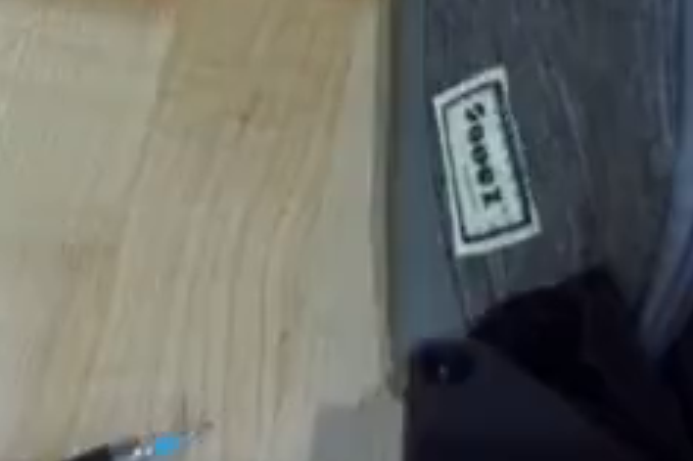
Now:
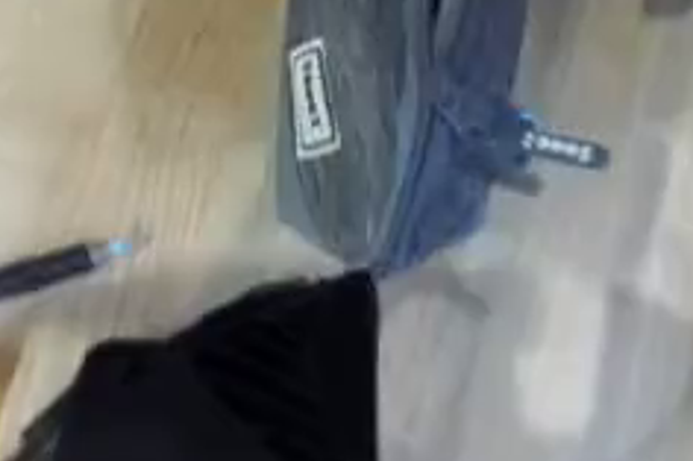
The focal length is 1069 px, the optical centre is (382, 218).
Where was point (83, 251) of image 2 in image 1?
[104, 459]
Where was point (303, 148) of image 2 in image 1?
[467, 241]
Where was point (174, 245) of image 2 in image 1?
[245, 435]
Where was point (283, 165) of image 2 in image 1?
[415, 286]
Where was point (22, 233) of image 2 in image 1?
out of view
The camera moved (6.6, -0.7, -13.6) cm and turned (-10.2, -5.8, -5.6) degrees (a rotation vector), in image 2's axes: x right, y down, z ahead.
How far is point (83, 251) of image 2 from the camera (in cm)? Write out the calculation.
In image 1: (104, 459)
Lens distortion: small
Without the rotation = (104, 459) rotated by (10.2, 5.8, 5.6) degrees = (210, 240)
Shift in x = 210 − 83 = 127 px
Pixels from centre = 210 − 382 = -172 px
Depth = (focal length × move right − pixels from centre × move ahead) ÷ shift = (1069 × 6.6 − (-172) × (-13.6)) ÷ 127 = (7055.4 − 2339.2) ÷ 127 = 4716.2 ÷ 127 = 37.1 cm
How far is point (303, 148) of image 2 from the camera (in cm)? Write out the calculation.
In image 1: (467, 241)
Lens distortion: small
Without the rotation = (467, 241) rotated by (10.2, 5.8, 5.6) degrees = (586, 62)
Shift in x = 586 − 303 = 283 px
Pixels from centre = 586 − 382 = 204 px
Depth = (focal length × move right − pixels from centre × move ahead) ÷ shift = (1069 × 6.6 − 204 × (-13.6)) ÷ 283 = (7055.4 − (-2774.4)) ÷ 283 = 9829.8 ÷ 283 = 34.7 cm
